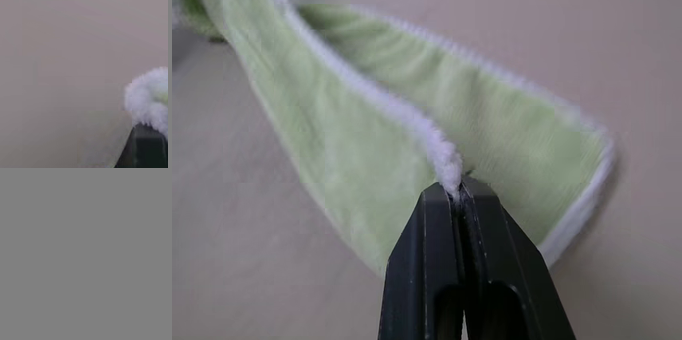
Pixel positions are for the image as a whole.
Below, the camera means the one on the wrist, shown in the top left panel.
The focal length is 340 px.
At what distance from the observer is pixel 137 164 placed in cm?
6.7

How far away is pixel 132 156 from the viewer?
0.232 ft

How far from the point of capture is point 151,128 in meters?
0.081

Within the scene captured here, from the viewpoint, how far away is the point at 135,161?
68 millimetres
